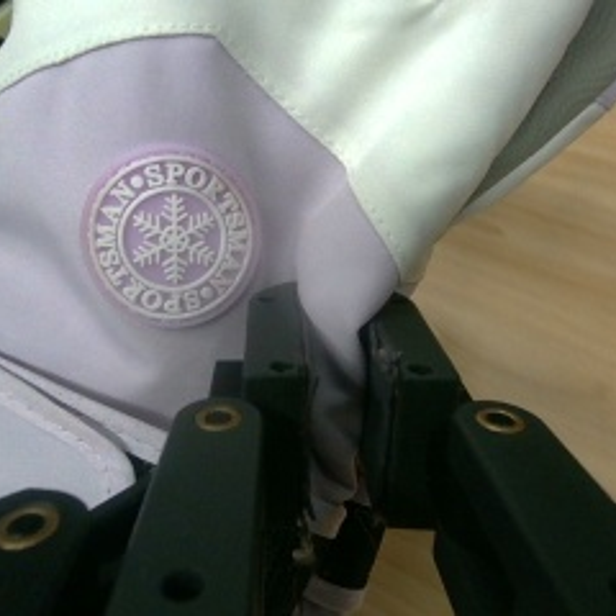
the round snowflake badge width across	29 mm
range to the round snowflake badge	93 mm
